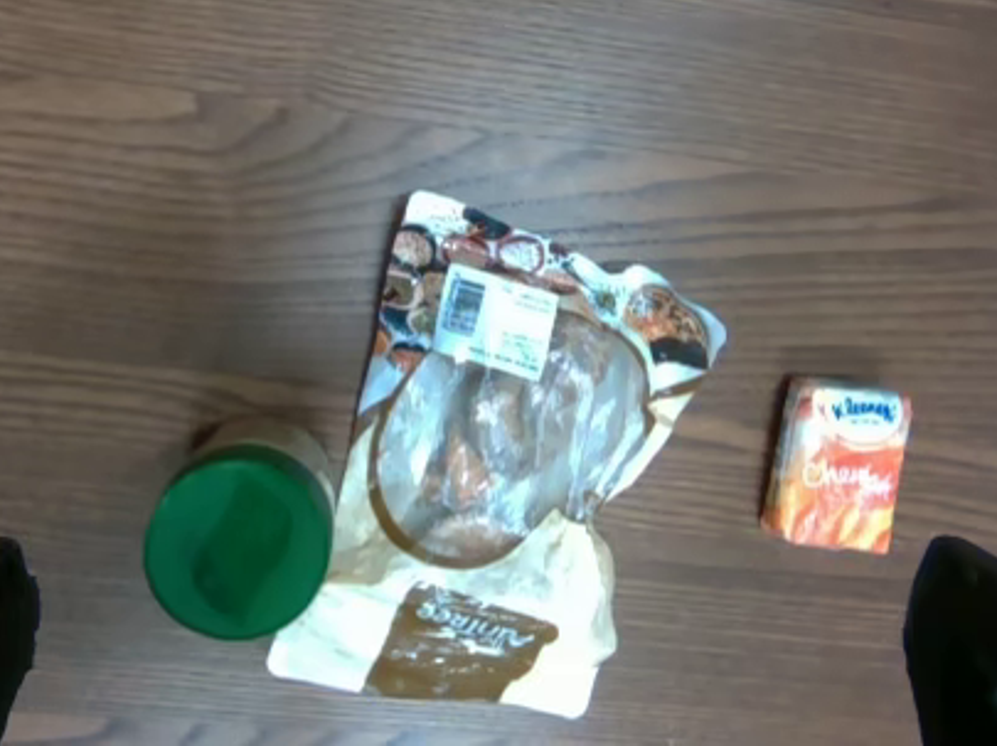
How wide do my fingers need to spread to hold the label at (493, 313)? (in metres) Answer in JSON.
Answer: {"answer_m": 0.049}
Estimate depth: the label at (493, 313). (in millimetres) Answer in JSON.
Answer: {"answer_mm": 340}
